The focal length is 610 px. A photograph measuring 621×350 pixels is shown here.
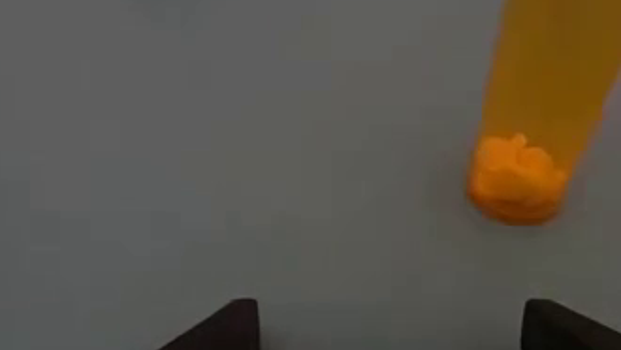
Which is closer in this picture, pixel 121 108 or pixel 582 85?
pixel 582 85

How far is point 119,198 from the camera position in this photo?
0.455 ft

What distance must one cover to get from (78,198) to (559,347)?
0.344 ft

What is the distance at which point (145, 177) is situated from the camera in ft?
0.472

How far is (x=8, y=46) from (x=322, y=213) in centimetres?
11.2

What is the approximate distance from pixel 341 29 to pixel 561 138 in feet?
0.308

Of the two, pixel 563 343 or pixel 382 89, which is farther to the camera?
pixel 382 89

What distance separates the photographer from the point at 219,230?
13.1 cm

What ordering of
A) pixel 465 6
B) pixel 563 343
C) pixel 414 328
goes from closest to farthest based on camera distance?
pixel 563 343
pixel 414 328
pixel 465 6

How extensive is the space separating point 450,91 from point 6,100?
11.8cm

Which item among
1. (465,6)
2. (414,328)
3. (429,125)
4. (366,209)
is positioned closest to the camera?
(414,328)

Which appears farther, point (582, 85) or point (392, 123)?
point (392, 123)

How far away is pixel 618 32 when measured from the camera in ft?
0.316

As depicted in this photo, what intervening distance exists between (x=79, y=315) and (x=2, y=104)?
2.93 inches

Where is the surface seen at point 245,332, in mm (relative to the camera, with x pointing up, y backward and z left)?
(-25, -94, 10)

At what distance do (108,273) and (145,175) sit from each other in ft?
0.093

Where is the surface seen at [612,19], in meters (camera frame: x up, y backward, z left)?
(0.024, -0.094, -0.047)

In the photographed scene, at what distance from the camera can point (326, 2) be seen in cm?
20.2

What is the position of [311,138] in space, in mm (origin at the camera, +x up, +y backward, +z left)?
(9, -154, 0)

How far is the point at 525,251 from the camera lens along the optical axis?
0.415 ft

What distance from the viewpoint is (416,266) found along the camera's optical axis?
12.4cm

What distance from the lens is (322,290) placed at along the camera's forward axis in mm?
120

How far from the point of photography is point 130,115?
0.525 ft
